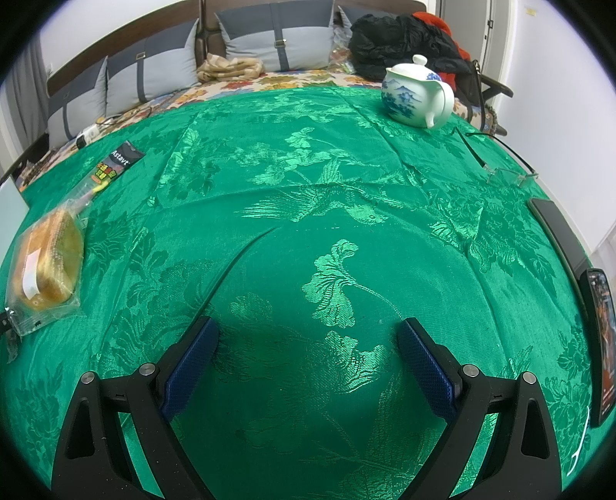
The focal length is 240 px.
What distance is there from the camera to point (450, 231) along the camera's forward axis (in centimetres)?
15.6

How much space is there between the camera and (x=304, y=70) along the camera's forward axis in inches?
35.85

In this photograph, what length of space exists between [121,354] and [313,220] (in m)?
0.157

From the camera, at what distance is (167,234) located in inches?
6.30

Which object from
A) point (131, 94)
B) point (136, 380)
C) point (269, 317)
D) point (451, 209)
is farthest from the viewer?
point (131, 94)

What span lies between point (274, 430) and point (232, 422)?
0.068 feet

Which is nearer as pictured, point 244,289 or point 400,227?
point 244,289

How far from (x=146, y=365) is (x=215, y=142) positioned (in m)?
0.257

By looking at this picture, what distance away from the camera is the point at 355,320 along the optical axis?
0.120 metres

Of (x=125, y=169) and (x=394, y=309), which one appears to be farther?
(x=125, y=169)

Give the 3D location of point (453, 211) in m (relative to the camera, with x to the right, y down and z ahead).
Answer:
(0.125, -0.037, 0.170)

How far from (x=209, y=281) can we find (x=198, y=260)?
20 millimetres

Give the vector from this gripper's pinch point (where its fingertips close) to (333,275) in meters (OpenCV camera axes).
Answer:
(0.015, -0.025, 0.007)

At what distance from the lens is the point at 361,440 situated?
0.083m

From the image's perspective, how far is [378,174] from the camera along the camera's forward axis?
198 millimetres

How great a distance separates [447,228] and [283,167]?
15.0 cm

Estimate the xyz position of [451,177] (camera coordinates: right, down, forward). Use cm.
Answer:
(15.1, -8.1, 20.2)

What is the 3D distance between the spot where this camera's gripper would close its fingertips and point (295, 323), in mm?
11

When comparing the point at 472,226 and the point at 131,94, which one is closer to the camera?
the point at 472,226

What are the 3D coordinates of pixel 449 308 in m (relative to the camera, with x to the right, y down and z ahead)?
(0.086, 0.032, 0.121)

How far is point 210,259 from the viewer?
0.476ft

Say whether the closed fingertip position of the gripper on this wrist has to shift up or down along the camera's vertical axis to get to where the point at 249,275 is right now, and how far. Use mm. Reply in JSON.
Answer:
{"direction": "up", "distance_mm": 25}

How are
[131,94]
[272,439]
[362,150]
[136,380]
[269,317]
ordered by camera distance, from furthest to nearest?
[131,94]
[362,150]
[269,317]
[272,439]
[136,380]

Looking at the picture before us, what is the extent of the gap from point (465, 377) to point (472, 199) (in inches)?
7.20

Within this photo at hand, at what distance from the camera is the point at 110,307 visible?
12.2 centimetres

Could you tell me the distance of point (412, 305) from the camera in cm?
12.3

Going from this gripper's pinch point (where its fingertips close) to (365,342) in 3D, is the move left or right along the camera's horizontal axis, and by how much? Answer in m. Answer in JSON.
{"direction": "right", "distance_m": 0.030}
